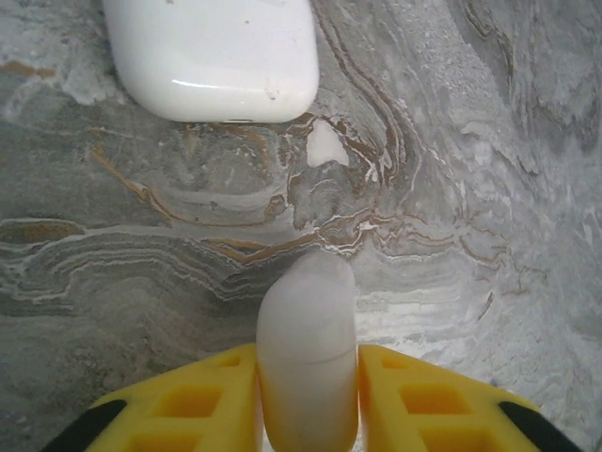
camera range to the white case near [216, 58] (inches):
3.5
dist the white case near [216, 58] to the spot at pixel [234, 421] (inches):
3.1
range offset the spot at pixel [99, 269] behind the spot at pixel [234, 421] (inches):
1.2
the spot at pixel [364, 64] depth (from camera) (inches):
6.1
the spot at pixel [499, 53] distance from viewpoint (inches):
9.8
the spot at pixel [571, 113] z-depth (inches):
13.9
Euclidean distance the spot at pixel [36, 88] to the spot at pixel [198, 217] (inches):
1.9
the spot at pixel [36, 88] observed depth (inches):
3.2
